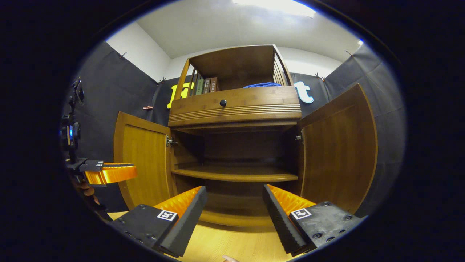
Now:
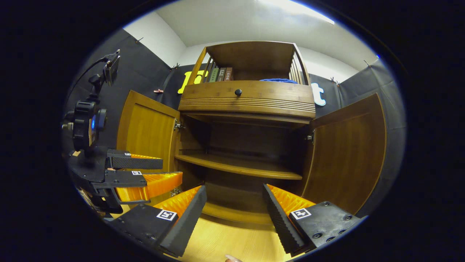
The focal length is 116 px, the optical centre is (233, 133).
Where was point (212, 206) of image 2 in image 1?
[216, 215]
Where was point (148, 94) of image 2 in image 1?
[138, 113]
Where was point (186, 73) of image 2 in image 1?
[172, 87]
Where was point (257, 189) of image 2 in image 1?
[256, 193]
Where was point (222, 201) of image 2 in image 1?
[225, 209]
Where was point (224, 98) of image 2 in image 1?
[211, 110]
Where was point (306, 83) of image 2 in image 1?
[289, 84]
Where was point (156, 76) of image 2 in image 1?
[143, 92]
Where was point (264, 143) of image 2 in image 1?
[257, 148]
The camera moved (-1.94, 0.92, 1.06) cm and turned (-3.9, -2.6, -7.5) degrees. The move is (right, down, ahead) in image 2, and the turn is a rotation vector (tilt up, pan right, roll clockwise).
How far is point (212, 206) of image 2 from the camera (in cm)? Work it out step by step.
Same point in image 1: (216, 215)
Lens distortion: too large to triangulate
Depth ≈ 48.9 cm
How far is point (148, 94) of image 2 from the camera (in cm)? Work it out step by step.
Same point in image 1: (138, 113)
Lens distortion: too large to triangulate
Depth ≈ 81.6 cm
